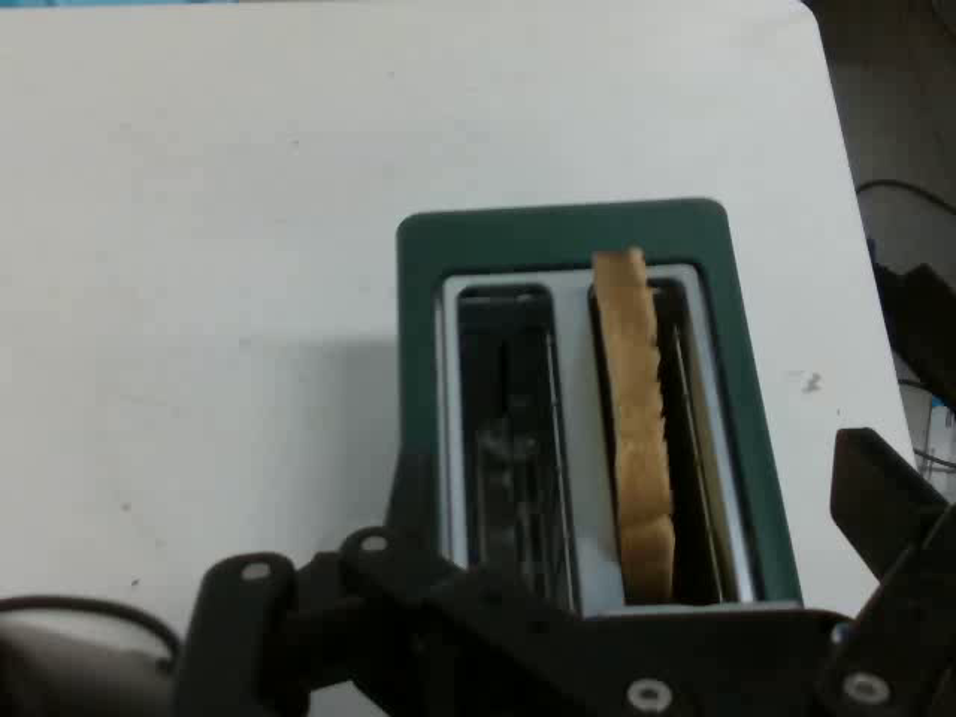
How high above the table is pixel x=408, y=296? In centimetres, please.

It's 16.2 cm up.

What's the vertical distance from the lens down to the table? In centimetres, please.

It's 44.6 cm up.

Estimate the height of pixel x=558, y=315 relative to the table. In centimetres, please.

It's 16.2 cm up.

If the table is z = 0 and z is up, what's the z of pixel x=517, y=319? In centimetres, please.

Its height is 14.0 cm.

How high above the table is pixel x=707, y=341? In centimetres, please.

It's 16.1 cm up.

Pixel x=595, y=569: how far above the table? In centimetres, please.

It's 16.1 cm up.

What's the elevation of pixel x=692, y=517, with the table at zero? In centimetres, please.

Its height is 13.4 cm.

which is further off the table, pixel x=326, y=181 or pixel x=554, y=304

Pixel x=554, y=304 is higher.

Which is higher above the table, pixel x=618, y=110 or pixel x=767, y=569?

It's pixel x=767, y=569.

